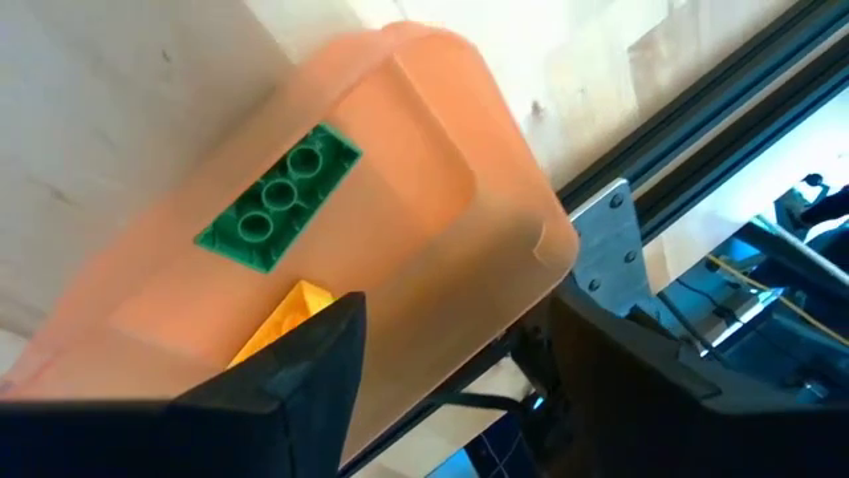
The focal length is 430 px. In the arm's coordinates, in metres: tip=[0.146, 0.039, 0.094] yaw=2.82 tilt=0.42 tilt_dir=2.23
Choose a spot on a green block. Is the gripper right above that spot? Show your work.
Green block: pixel (277, 197)
Spot straight below the gripper: (365, 156)
Offset right in the picture ≈ -0.040 m
Offset up in the picture ≈ -0.002 m
Picture right, in the arm's axes = (cos(yaw), sin(yaw)) = (cos(2.82), sin(2.82)) = (-0.949, 0.316)
Picture up, in the arm's axes = (-sin(yaw), cos(yaw)) = (-0.316, -0.949)
Move = offset right × picture right + offset up × picture up = -0.040 × (-0.949, 0.316) + (-0.002) × (-0.316, -0.949) = (0.039, -0.011) m
Goal = tip + move = (0.146, 0.039) + (0.039, -0.011) = (0.185, 0.028) m
Length of the move = √(0.039² + (-0.011)²) = 0.041 m
Lined up (within 0.02 m)? 0.041 ≥ 0.02, so no
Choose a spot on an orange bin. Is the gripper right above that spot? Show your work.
Orange bin: pixel (532, 252)
Spot straight below the gripper: (365, 156)
Offset right in the picture ≈ 0.080 m
Offset up in the picture ≈ -0.056 m
Picture right, in the arm's axes = (cos(yaw), sin(yaw)) = (cos(2.82), sin(2.82)) = (-0.949, 0.316)
Picture up, in the arm's axes = (-sin(yaw), cos(yaw)) = (-0.316, -0.949)
Move = offset right × picture right + offset up × picture up = 0.080 × (-0.949, 0.316) + (-0.056) × (-0.316, -0.949) = (-0.058, 0.078) m
Goal = tip + move = (0.146, 0.039) + (-0.058, 0.078) = (0.088, 0.117) m
Length of the move = √((-0.058)² + 0.078²) = 0.097 m
Lined up (within 0.02 m)? 0.097 ≥ 0.02, so no
